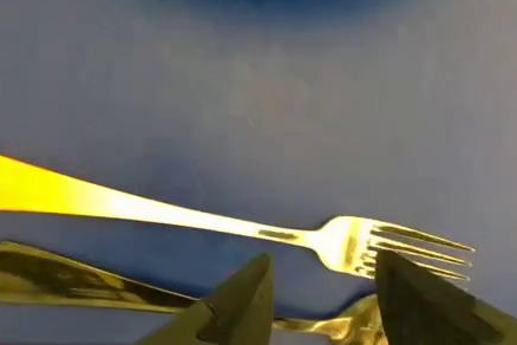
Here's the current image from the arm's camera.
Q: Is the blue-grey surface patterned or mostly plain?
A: Mostly plain
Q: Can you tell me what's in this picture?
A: Shiny gold-toned cutlery, including a fork, lies on a blue-grey surface with two dark gripper fingertips reaching in from the bottom.
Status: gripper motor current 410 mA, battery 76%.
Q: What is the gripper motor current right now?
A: The gripper motor current is 410 mA.
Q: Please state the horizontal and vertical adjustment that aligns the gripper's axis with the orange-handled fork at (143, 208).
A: left by 5.7 cm / up by 1.0 cm
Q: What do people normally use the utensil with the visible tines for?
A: Picking up and eating food
